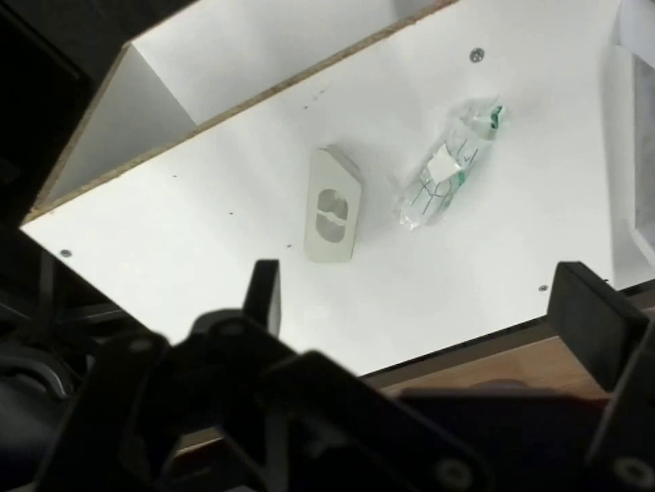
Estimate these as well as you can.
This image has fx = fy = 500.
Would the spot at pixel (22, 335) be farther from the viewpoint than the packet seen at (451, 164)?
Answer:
Yes
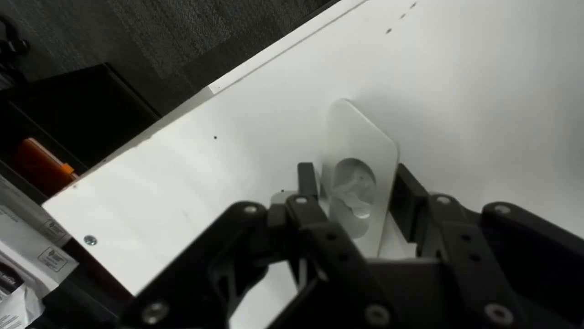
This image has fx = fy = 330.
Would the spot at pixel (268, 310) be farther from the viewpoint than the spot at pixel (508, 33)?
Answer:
Yes
